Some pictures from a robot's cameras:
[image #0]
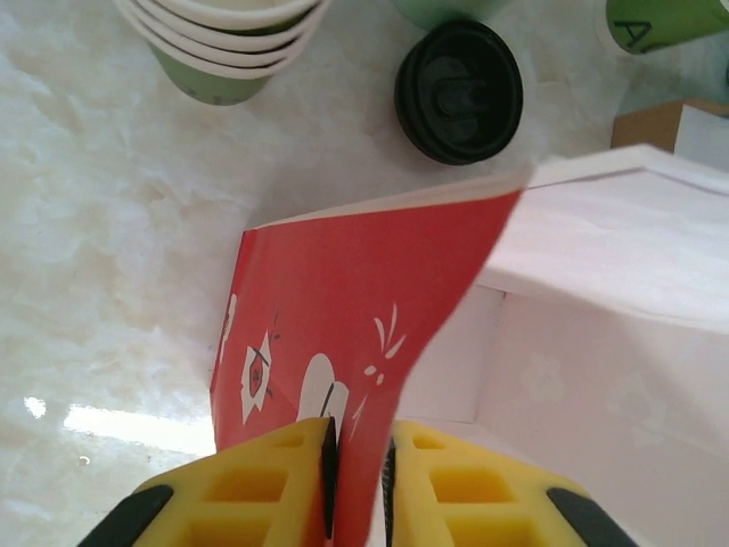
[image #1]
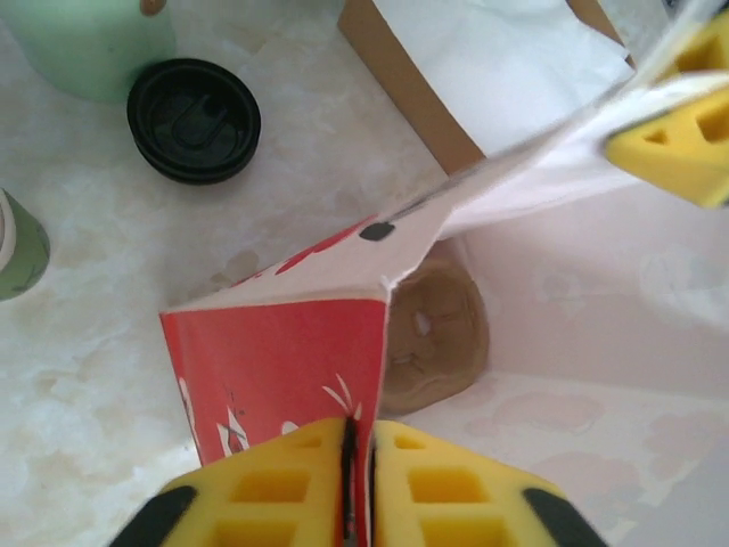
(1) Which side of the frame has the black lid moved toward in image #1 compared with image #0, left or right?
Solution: left
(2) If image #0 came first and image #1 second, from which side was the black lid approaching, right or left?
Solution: right
